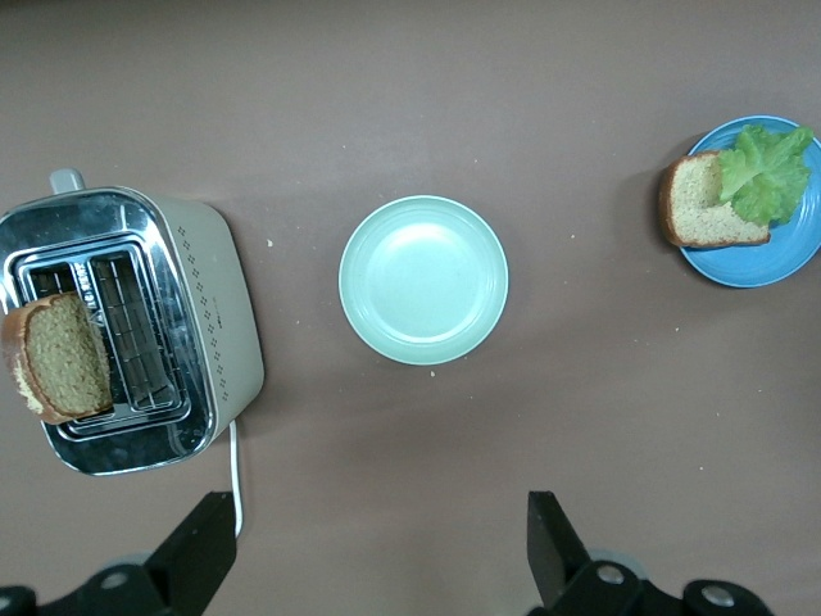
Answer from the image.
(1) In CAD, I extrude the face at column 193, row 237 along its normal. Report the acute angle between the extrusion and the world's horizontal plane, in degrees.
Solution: 0
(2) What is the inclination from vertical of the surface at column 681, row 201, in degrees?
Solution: 88
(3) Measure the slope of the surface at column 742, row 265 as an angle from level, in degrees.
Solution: 10
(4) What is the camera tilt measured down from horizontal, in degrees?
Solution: 83
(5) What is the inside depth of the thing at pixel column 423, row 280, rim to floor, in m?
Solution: 0.015
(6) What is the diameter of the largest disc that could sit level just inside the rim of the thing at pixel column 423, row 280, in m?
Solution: 0.184
